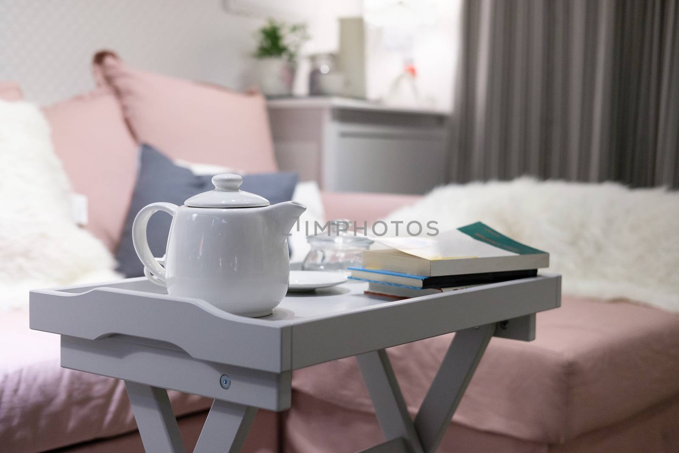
Operator: what is distance between the teal book at column 454, row 253 and the pink cushion at column 191, row 117
Robot: roughly 1.21 m
Operator: Between the navy blue cushion at column 178, row 192 and the pink cushion at column 191, row 117, which is further from where the shot was taken?
Robot: The pink cushion, it's more distant.
Operator: Need the blue book at column 436, row 279's length.
Robot: Approximately 0.22 m.
Operator: What is the maximum extent of the teal book at column 454, row 253?
Robot: I'd guess 0.23 m.
Operator: I need the width of the white teapot at column 223, row 247.
Robot: About 0.16 m, judging by the image.
